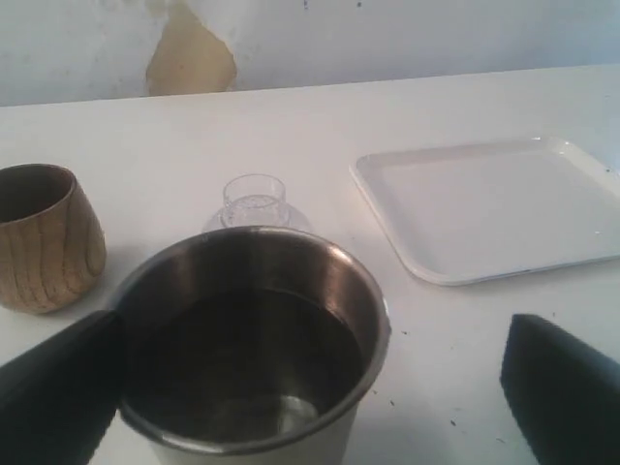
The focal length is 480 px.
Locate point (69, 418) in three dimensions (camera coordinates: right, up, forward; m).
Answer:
(-0.047, -0.041, 0.094)

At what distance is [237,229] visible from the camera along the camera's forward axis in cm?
17.3

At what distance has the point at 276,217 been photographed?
30.6cm

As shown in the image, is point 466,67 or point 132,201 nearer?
point 132,201

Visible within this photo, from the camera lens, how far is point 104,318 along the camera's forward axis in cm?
10.9

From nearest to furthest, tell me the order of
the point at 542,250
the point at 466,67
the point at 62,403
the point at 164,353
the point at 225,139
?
the point at 62,403
the point at 164,353
the point at 542,250
the point at 225,139
the point at 466,67

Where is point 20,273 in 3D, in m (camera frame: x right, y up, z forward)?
(-0.163, -0.035, 0.272)

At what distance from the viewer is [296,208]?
0.404 metres

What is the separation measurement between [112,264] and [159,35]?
0.357 meters

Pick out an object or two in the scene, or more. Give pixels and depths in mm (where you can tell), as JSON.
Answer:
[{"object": "clear domed cap", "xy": [254, 202]}, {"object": "wooden cup", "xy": [44, 237], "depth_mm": 274}, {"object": "steel tumbler", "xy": [253, 350], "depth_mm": 194}]

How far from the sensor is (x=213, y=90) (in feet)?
2.105

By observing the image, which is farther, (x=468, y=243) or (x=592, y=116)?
(x=592, y=116)

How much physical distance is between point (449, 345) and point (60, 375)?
245 millimetres

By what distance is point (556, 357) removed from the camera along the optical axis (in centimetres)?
9.7

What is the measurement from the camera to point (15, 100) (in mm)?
597

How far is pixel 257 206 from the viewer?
30.4 cm

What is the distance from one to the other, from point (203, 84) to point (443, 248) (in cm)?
41.3

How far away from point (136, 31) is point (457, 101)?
1.337 feet
